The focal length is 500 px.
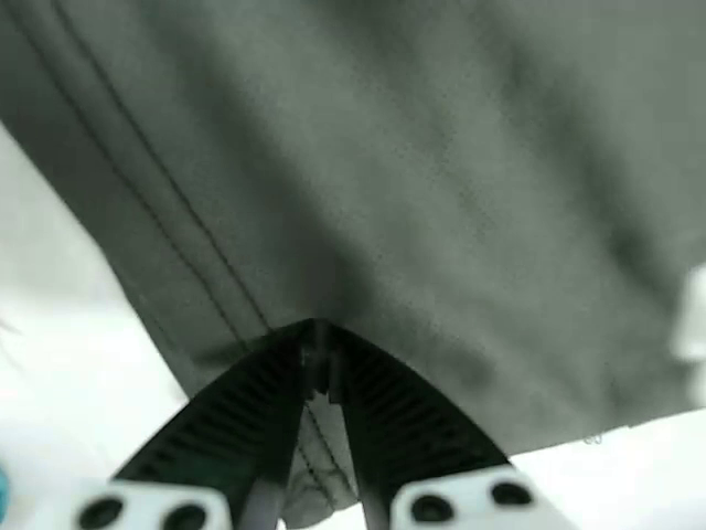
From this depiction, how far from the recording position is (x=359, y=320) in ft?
0.420

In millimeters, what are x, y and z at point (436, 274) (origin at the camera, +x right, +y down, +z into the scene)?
(21, 2, 124)

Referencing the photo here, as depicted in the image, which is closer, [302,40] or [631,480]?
[302,40]

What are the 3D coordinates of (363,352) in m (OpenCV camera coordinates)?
(0.002, 0.020, 0.114)

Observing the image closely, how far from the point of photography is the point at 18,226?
0.344 ft

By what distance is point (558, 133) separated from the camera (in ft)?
0.366

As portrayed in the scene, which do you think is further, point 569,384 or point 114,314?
point 569,384

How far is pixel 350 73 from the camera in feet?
0.329

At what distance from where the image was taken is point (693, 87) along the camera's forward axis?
10.8 cm

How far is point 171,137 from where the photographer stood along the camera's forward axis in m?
0.102

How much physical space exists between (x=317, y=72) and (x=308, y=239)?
0.036m

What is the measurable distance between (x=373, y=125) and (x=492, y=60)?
28 mm

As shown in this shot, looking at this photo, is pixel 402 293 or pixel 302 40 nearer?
pixel 302 40

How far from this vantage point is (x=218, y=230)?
11.2cm

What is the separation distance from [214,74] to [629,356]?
0.434 feet

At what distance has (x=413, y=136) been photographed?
108 mm

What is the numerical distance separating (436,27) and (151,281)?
8.2 cm

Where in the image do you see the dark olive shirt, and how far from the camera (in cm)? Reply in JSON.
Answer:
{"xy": [441, 199], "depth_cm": 11.6}
